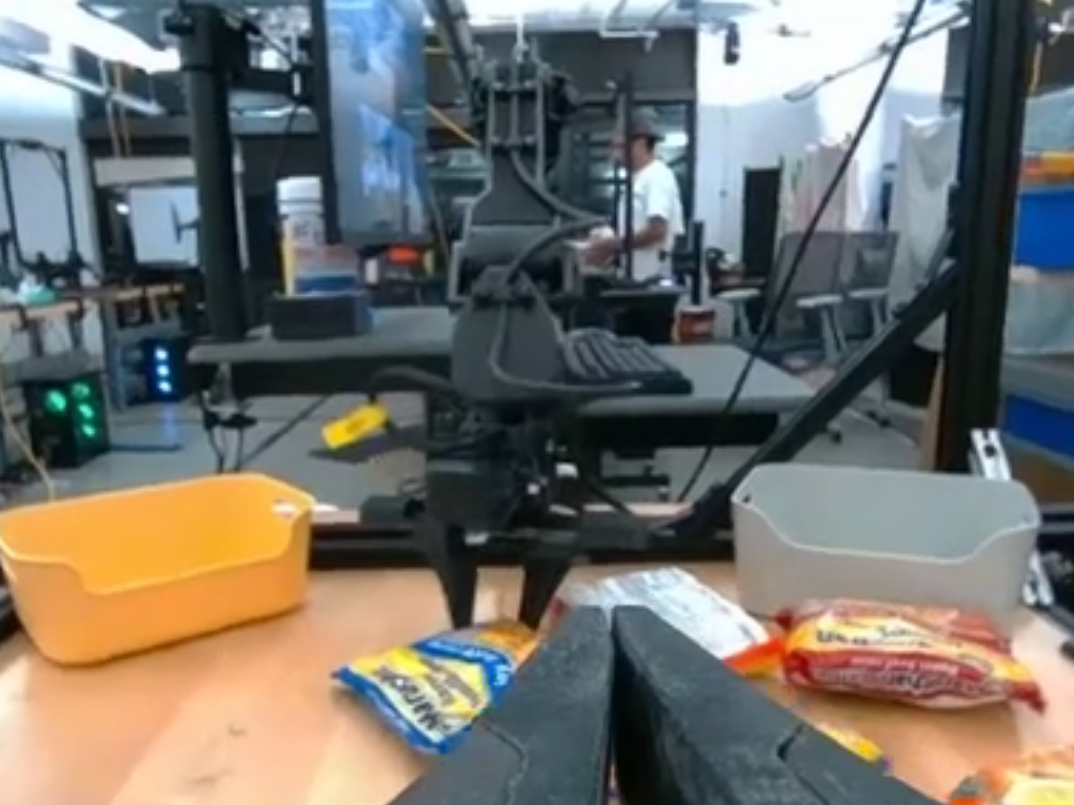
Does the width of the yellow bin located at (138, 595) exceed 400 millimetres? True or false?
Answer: False.
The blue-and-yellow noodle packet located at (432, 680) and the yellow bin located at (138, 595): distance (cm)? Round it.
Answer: 21 centimetres.
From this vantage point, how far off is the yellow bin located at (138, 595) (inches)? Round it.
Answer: 23 inches.
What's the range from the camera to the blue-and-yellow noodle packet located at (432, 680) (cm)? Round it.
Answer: 51 centimetres.
